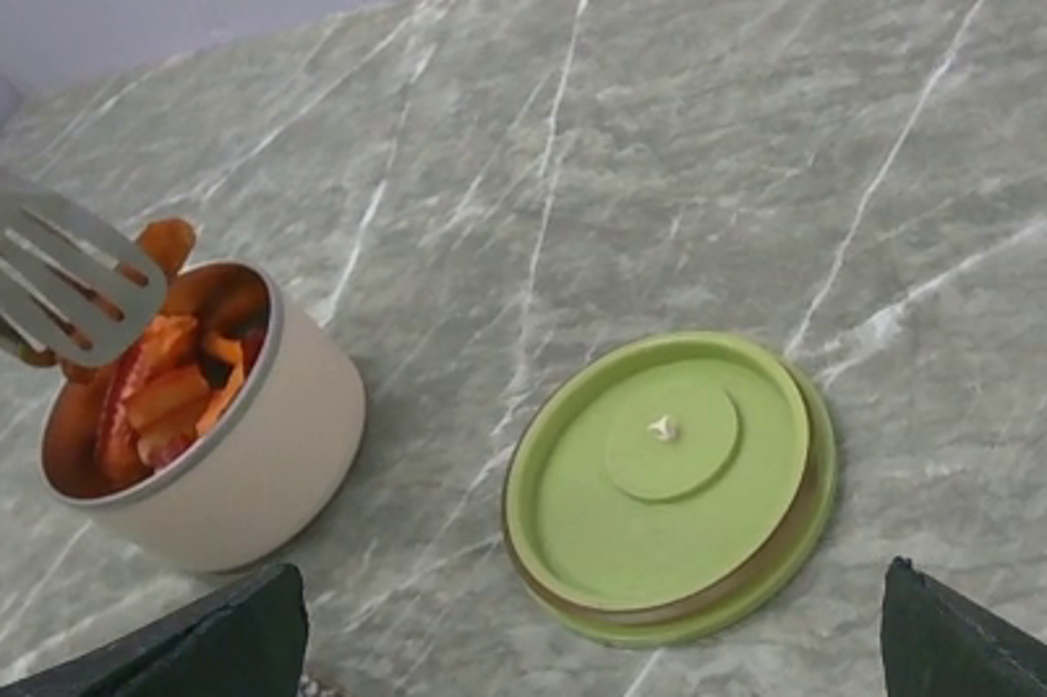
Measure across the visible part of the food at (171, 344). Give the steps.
Physical size ≈ 9.7 cm
Edge pixels: (96, 476), (216, 268)
Size in the image = √((216 - 96)² + (476 - 268)²) = 240 px
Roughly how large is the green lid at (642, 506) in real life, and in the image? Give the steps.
Physical size ≈ 10.8 cm
Edge pixels: (527, 583), (812, 393)
Size in the image = √((812 - 527)² + (583 - 393)²) = 343 px
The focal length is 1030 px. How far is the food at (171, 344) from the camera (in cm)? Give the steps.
Depth = focal length × physical size / size in the image = 1030 × 9.7 / 240 = 41.6 cm
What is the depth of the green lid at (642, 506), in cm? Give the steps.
Depth = focal length × physical size / size in the image = 1030 × 10.8 / 343 = 32.4 cm
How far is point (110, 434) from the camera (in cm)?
41.1
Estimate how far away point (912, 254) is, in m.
0.35
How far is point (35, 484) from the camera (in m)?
0.51
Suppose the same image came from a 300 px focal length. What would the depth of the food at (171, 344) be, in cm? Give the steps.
Depth = focal length × physical size / size in the image = 300 × 9.7 / 240 = 12.1 cm
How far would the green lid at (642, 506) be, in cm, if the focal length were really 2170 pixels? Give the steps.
Depth = focal length × physical size / size in the image = 2170 × 10.8 / 343 = 68.3 cm
